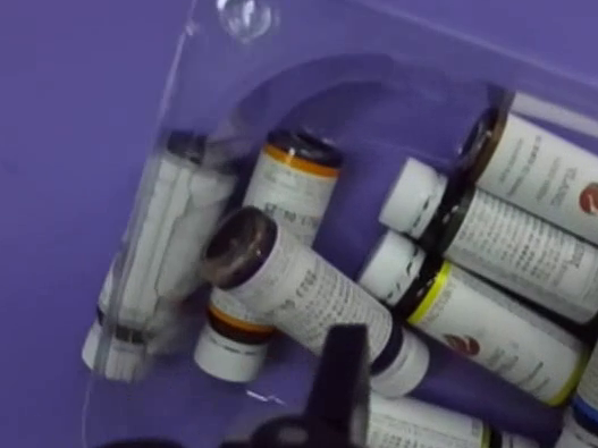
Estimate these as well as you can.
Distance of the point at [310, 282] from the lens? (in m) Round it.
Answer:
0.23
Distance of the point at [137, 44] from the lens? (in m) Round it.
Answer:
0.27
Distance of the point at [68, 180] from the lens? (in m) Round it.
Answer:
0.28
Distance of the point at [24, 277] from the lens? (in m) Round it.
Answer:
0.29
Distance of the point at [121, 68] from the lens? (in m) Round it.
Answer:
0.27
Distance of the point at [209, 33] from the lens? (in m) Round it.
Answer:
0.26
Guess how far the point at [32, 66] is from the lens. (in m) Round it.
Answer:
0.27
